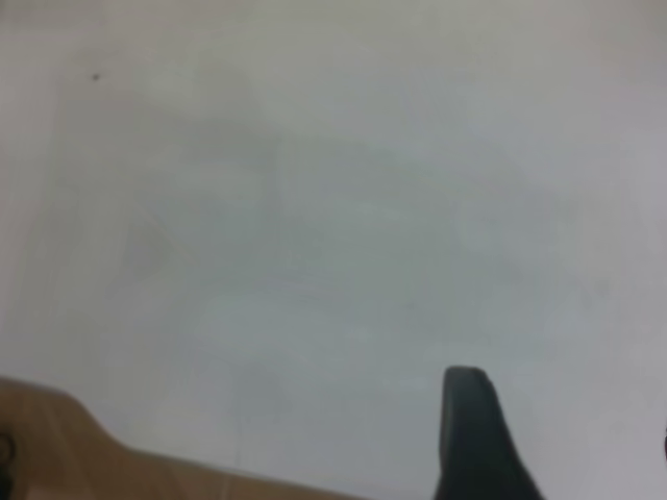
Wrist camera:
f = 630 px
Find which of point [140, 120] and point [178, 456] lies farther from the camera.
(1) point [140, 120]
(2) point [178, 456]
(1) point [140, 120]
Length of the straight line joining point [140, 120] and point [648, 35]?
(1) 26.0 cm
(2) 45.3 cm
(2) 45.3 cm
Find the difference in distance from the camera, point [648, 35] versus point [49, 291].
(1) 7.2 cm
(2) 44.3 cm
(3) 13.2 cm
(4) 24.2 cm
(3) 13.2 cm
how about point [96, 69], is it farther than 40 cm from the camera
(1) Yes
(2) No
(1) Yes
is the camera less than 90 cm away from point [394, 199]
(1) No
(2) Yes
(2) Yes
